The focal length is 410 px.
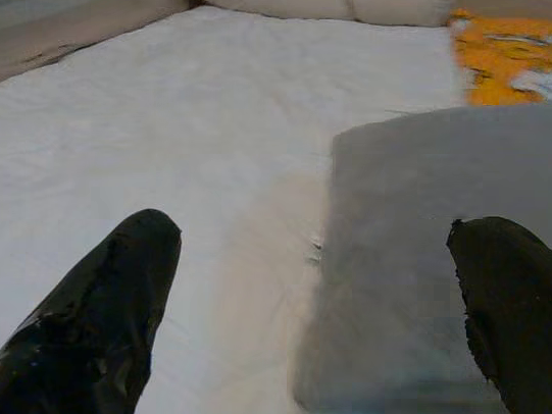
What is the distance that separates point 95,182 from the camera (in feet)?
1.412

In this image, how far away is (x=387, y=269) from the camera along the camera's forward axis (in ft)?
0.655

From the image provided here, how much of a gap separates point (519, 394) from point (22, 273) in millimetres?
348

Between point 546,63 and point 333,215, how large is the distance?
69.5cm

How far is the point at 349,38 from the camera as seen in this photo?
861 mm

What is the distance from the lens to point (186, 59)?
2.432 feet

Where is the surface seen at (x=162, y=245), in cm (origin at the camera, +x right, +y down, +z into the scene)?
(-2.5, 0.8, 9.2)

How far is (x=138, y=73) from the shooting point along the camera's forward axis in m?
0.682

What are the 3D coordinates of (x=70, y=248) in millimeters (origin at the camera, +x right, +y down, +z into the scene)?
(-170, 34, 349)

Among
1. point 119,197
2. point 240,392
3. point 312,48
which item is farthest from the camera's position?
point 312,48

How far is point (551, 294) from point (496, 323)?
17mm

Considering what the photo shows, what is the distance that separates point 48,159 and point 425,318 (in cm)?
43.6

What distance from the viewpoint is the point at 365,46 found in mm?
821

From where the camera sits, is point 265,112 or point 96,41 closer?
point 265,112

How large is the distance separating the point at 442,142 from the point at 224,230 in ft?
0.643

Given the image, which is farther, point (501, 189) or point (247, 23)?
point (247, 23)

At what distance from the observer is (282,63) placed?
2.410ft

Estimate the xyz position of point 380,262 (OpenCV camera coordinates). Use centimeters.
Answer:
(5.1, 2.7, 20.3)

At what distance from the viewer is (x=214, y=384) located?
25.6cm

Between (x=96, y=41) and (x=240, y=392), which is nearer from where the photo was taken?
(x=240, y=392)

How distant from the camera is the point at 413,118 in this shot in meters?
0.304

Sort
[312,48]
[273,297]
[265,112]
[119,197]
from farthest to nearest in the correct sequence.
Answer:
[312,48], [265,112], [119,197], [273,297]

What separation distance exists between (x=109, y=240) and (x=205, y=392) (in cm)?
20.1
